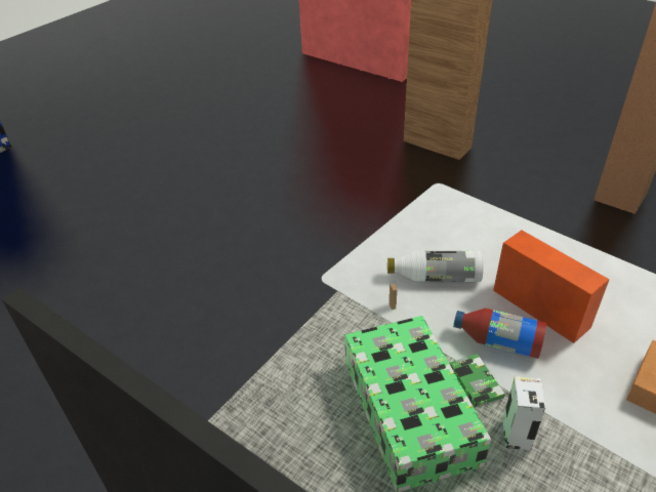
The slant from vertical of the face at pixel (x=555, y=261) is 90°.
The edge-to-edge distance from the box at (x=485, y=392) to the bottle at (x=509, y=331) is 19 mm.
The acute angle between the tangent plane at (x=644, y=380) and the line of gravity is 90°.
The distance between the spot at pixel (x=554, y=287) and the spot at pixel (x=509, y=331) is 110 mm.
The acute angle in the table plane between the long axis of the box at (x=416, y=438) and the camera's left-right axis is 74°.
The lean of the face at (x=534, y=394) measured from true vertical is 90°.
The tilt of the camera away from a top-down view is 49°.
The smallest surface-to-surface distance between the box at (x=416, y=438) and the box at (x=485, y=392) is 27 mm.
